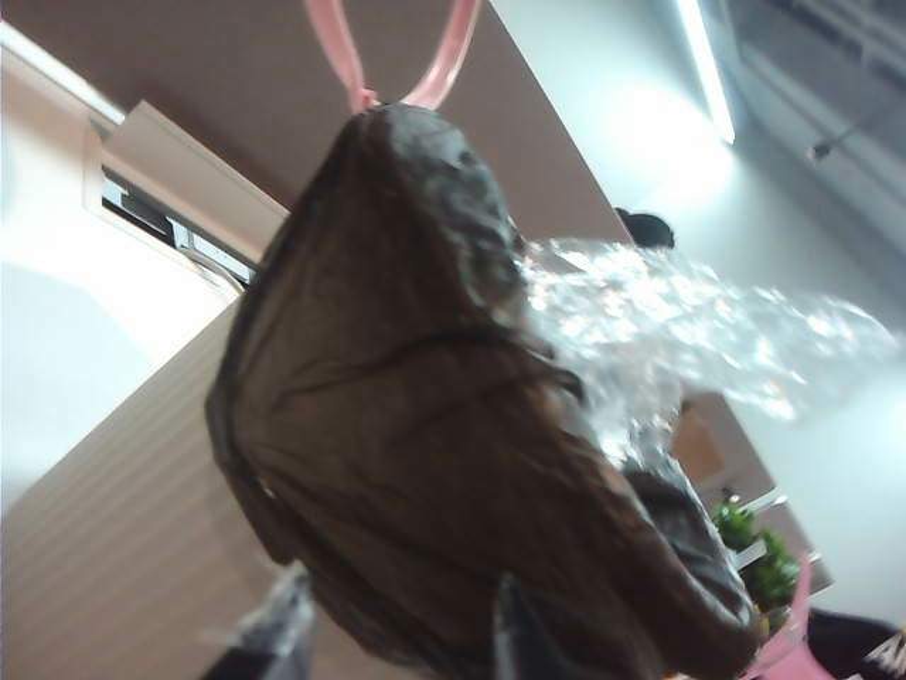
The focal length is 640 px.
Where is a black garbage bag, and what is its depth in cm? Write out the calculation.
Location: (404, 446)
Endpoints: (285, 561), (575, 376)
Apparent size = sqrt((575 - 285)**2 + (561 - 376)**2) = 344 px
Physical size ~ 8.9 cm
Distance from the camera = focal length * physical size / apparent size = 640 * 8.9 / 344 = 16.6 cm
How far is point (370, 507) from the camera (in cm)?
16.5
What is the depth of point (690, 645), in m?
0.180
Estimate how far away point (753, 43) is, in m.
4.941
